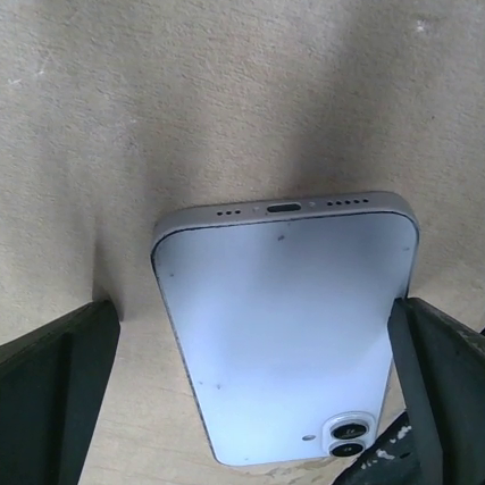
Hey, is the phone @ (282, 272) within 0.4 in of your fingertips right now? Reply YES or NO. NO.
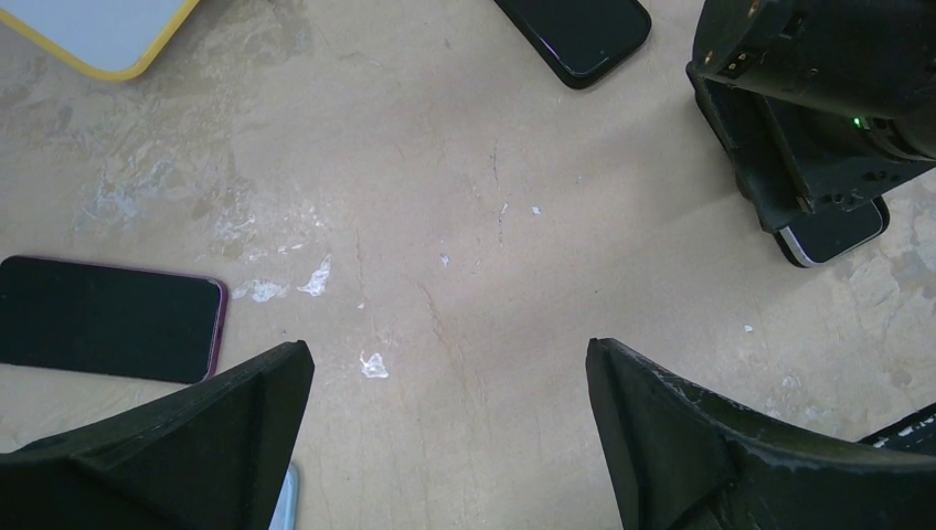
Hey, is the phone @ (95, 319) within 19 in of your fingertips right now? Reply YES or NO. YES.
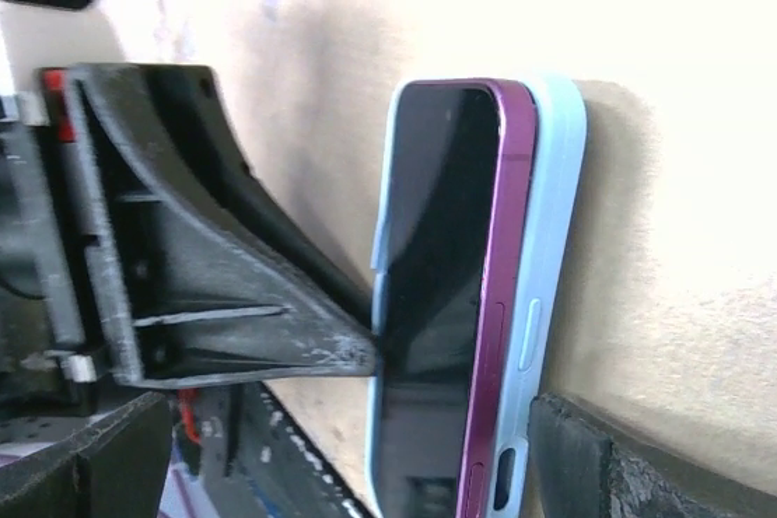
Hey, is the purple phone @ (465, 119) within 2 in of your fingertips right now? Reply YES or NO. NO.
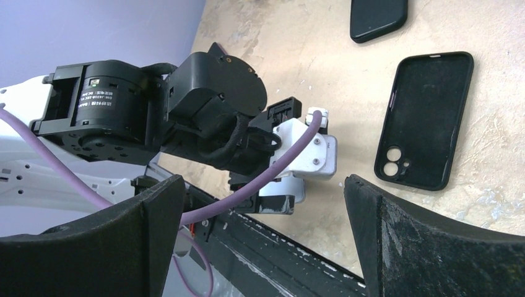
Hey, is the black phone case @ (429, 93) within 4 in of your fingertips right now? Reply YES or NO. NO.
